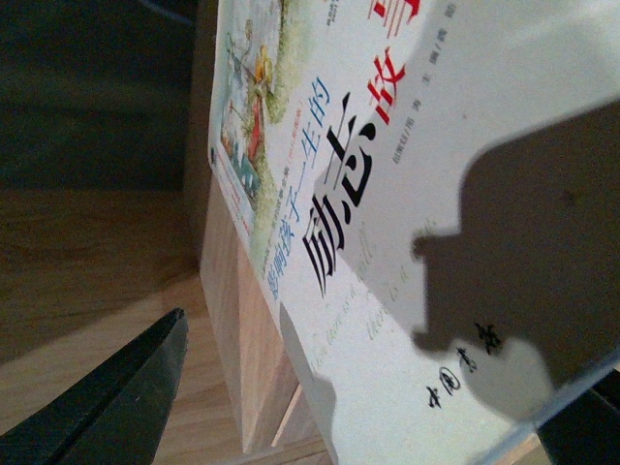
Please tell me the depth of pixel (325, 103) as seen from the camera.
107 mm
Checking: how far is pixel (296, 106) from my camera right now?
124 mm
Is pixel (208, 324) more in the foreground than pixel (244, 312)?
nope
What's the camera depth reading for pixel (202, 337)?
304 mm
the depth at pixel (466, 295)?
68 mm
